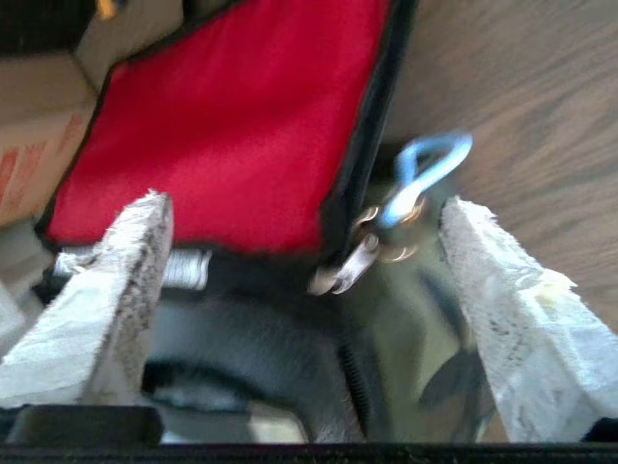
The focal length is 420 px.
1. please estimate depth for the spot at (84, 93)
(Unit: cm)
42.2 cm
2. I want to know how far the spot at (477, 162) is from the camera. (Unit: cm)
27.0 cm
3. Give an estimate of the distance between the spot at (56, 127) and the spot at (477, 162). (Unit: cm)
39.1 cm
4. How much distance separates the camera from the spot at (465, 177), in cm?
27.8 cm
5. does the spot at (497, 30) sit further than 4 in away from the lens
yes
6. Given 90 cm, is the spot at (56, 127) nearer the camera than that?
yes
